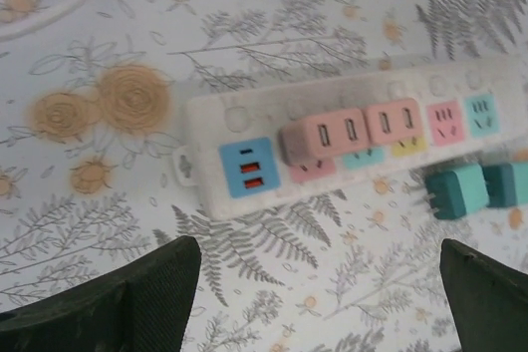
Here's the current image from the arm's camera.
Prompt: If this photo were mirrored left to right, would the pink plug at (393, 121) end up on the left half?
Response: Yes

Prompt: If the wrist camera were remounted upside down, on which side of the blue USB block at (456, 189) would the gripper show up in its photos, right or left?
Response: Right

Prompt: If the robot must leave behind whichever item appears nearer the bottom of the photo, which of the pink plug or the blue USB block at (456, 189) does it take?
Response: The pink plug

